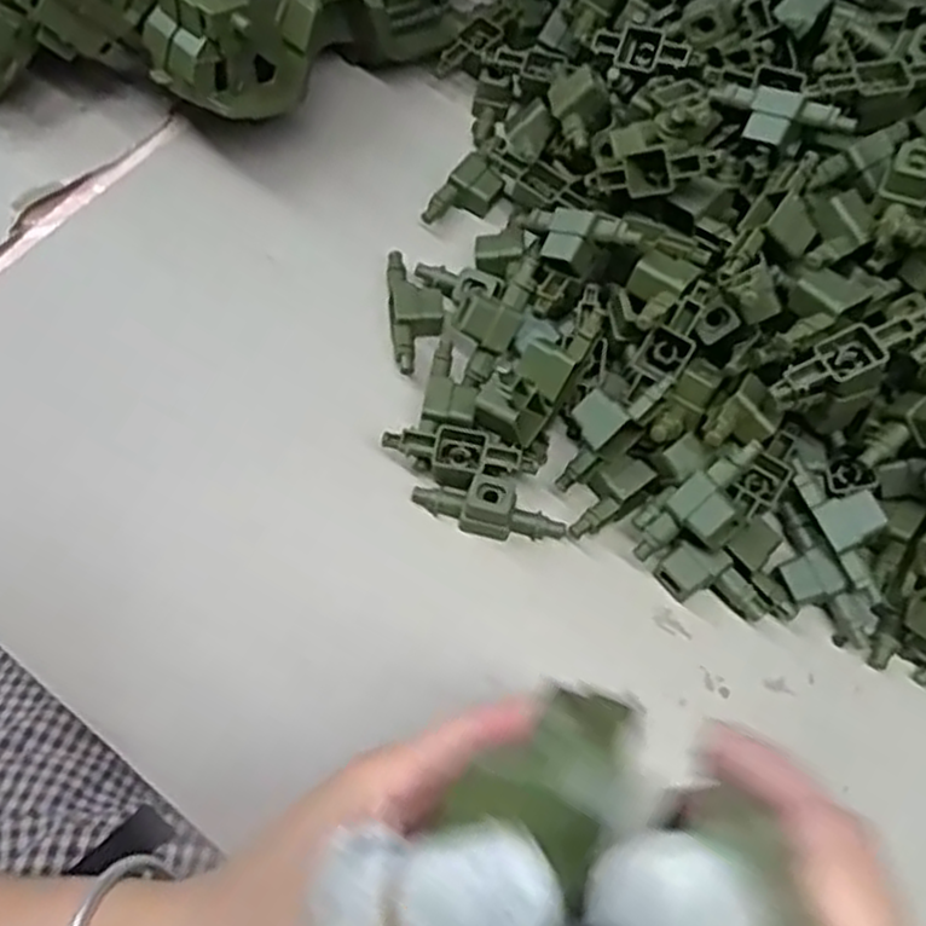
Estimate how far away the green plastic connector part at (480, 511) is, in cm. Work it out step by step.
Opposite edges: (412, 491), (567, 527)
Actual size ≈ 7.0 cm
Apparent size = √((567 - 412)² + (527 - 491)²) = 159 px
Focal length ≈ 890 px
Distance from the camera = focal length × actual size / apparent size = 890 × 7.0 / 159 = 39.2 cm
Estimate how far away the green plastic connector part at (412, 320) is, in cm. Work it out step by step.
Opposite edges: (398, 251), (406, 375)
Actual size ≈ 6.1 cm
Apparent size = √((406 - 398)² + (375 - 251)²) = 124 px
Distance from the camera = focal length × actual size / apparent size = 890 × 6.1 / 124 = 43.8 cm
